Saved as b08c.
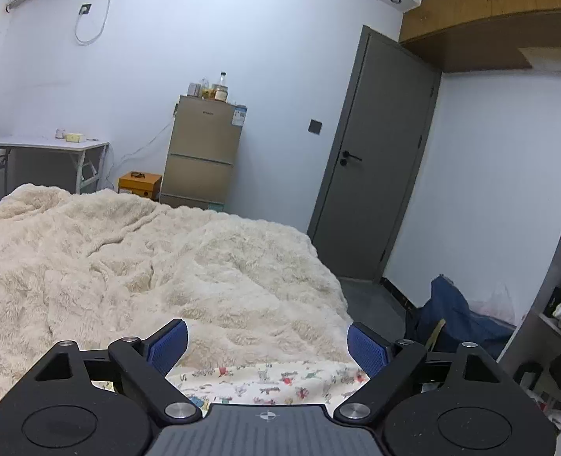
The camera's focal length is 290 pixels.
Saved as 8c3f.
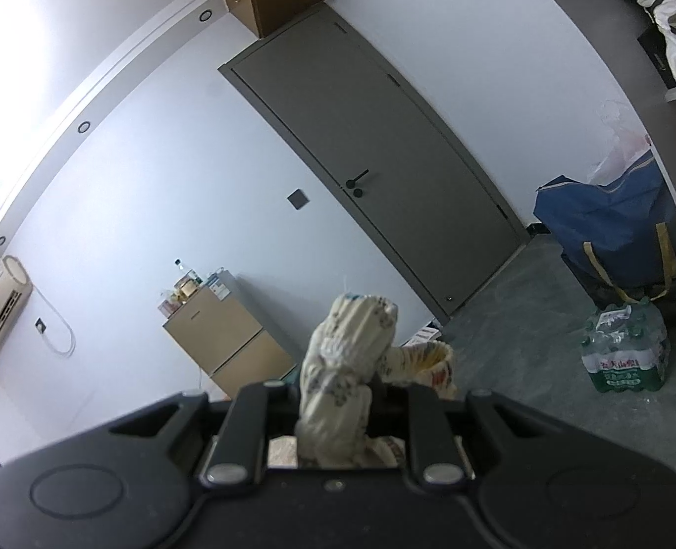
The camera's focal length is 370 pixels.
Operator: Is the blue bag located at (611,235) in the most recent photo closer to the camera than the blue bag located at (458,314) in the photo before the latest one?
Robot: Yes
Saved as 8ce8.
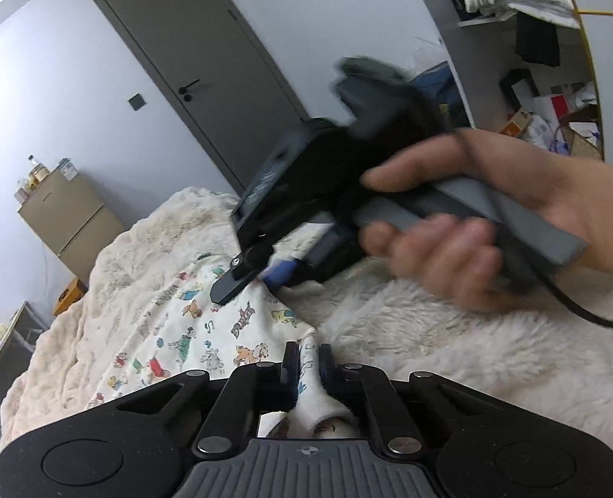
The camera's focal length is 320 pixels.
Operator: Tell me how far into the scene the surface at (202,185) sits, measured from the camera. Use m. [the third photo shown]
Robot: 2.11 m
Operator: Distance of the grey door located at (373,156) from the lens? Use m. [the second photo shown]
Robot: 2.03 m
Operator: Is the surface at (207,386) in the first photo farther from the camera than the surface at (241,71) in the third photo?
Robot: No
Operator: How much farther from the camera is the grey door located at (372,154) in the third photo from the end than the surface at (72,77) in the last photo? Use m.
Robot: 0.79 m
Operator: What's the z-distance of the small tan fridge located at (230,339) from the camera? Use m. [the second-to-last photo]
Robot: 1.67 m
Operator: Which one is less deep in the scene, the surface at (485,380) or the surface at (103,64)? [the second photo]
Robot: The surface at (485,380)
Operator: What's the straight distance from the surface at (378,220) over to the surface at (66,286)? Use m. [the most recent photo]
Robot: 2.22 m
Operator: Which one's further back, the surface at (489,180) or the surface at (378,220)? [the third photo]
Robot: The surface at (378,220)
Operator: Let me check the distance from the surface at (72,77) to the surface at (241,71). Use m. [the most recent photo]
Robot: 1.20 m
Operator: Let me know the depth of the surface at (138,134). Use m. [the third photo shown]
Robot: 1.80 m
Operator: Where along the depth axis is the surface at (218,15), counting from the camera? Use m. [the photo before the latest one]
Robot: 1.88 m
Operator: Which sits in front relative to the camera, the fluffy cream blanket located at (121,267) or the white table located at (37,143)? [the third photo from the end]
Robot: The fluffy cream blanket
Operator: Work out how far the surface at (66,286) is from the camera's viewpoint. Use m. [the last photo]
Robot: 1.69 m
